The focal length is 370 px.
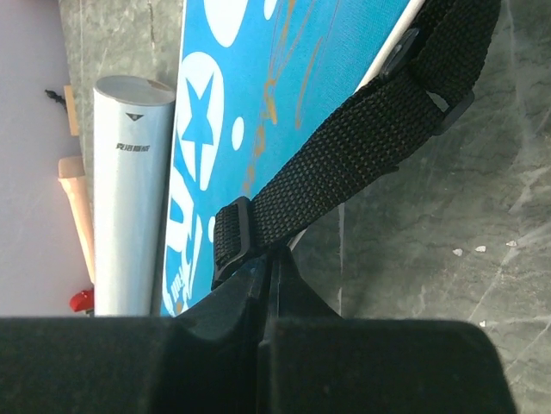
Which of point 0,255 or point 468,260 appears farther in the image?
point 0,255

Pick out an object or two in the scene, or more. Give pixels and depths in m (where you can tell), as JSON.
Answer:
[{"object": "white tube", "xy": [130, 198], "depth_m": 0.347}, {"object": "strap", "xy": [362, 138], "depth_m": 0.093}, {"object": "bag", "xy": [259, 86]}]

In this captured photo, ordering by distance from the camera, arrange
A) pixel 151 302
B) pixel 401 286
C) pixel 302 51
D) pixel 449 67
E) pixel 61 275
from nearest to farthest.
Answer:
pixel 449 67, pixel 302 51, pixel 401 286, pixel 151 302, pixel 61 275

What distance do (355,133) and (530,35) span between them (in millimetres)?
100

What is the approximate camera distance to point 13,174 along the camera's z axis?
57.2cm

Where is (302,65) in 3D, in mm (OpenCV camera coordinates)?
(10, -53, 140)

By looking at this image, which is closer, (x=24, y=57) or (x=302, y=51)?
(x=302, y=51)

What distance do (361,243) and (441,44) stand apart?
142 millimetres

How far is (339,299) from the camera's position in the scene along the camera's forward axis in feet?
0.78

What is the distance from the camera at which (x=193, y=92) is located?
267 millimetres

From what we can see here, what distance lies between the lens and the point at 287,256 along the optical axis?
0.12m

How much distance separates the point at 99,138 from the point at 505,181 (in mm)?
302

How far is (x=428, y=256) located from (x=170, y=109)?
0.24 m

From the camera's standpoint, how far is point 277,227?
10.7cm

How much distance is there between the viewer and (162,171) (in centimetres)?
35.3

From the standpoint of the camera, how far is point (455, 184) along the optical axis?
170 mm

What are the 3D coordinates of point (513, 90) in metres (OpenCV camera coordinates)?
(0.095, -0.047, 0.145)

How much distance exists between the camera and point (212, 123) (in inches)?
9.40
